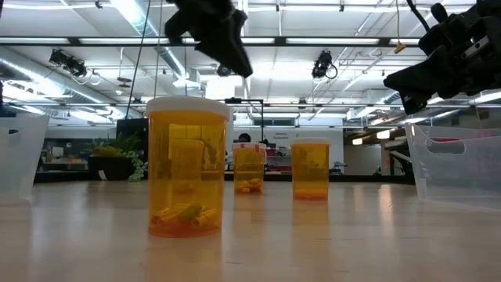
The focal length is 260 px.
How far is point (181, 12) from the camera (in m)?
0.266
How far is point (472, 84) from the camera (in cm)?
35.3
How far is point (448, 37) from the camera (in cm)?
37.2
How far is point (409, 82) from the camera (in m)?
0.363
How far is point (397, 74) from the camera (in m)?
0.370
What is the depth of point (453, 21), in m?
0.363
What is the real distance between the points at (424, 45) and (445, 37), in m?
0.038
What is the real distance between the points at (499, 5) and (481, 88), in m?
0.121
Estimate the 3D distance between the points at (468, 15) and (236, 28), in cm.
32.7
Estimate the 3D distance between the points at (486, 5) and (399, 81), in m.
0.178
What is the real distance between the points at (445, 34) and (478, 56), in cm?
7.1
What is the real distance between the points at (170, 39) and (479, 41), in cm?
37.9
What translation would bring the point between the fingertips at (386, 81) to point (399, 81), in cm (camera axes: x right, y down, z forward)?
1.2, 0.3, -1.3
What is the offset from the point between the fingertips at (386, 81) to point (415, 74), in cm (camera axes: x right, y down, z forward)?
3.2, -0.6, -1.7
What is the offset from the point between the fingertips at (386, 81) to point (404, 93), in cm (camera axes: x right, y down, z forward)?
3.3, 1.7, 1.1
